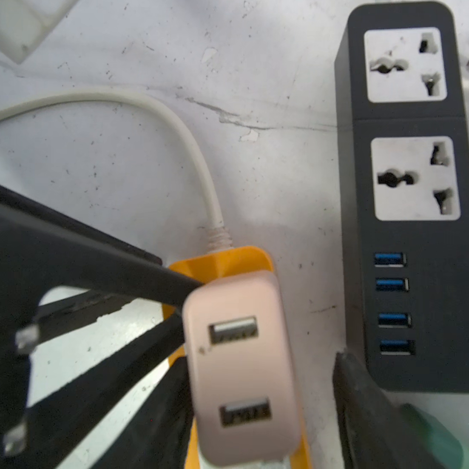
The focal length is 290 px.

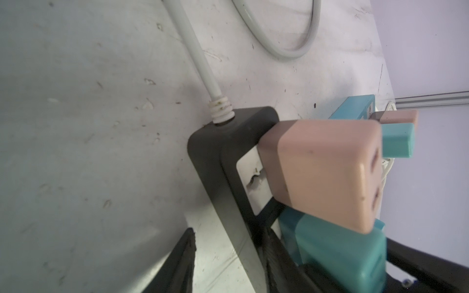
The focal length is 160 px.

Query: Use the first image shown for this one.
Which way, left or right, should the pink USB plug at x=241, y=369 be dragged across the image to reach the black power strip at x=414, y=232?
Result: right
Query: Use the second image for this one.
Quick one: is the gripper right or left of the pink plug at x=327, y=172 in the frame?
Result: left
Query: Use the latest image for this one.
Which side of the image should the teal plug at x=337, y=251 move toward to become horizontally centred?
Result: left
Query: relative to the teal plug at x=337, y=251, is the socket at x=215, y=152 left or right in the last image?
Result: left
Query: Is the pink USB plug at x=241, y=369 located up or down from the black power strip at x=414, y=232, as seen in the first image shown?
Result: down
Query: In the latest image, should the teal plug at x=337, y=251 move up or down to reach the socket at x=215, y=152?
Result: up
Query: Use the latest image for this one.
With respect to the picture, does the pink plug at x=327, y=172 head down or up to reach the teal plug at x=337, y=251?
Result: down
